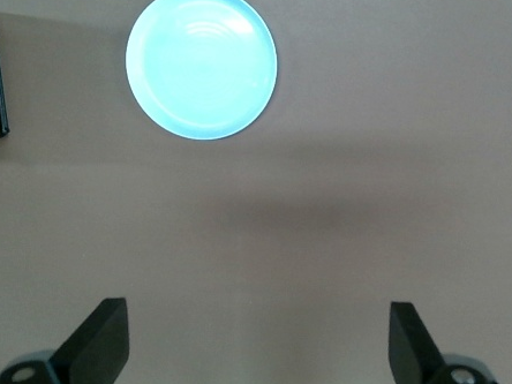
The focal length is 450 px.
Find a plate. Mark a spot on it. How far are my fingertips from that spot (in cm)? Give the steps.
Where the fingertips would meet: at (262, 313), depth ~ 16.4 cm
Plate: at (201, 53), depth ~ 55.9 cm
Forward = object depth - fingertip depth = 55.9 - 16.4 = 39.5 cm
Right of the fingertips ~ -10.3 cm
Down from the fingertips ~ -18.1 cm
Total distance = sqrt(forward**2 + right**2 + down**2) = sqrt(39.5**2 + (-10.3)**2 + (-18.1)**2) = 44.7 cm
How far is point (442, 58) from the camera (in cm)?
55.9
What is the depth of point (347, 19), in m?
0.55
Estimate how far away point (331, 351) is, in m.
0.64
